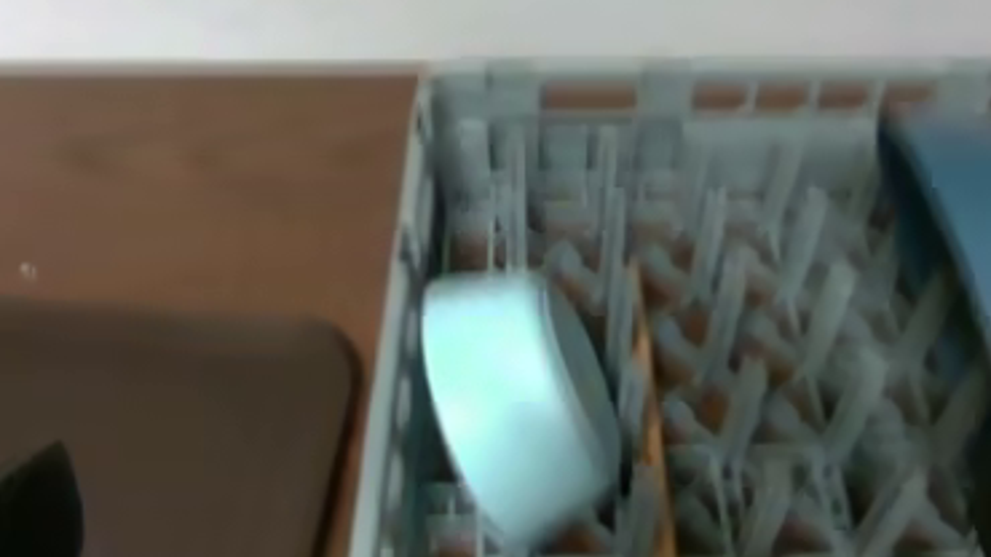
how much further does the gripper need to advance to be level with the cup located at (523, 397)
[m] 0.202 meters
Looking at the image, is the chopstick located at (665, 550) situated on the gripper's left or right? Right
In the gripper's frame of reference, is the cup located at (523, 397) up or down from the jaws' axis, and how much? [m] Down: 0.141 meters
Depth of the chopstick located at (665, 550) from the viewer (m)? 0.071 meters
